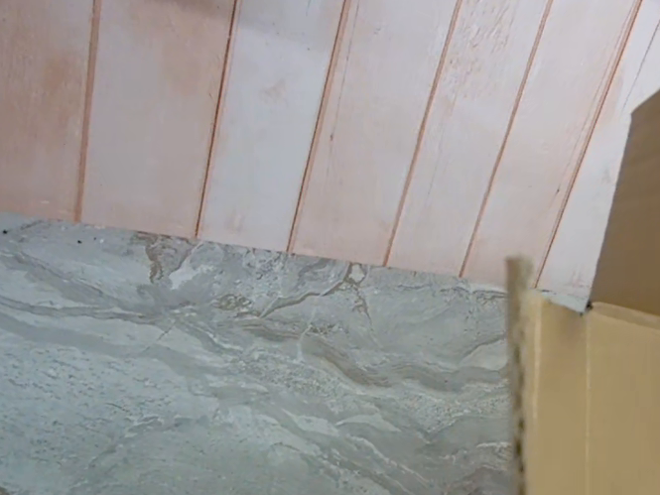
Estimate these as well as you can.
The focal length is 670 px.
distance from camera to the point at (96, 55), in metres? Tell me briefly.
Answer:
The camera is separated from the point at (96, 55) by 0.475 m.
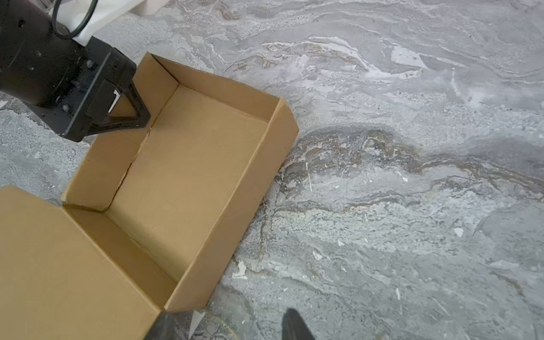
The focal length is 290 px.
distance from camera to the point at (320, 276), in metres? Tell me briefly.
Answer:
The camera is separated from the point at (320, 276) by 0.220 m.
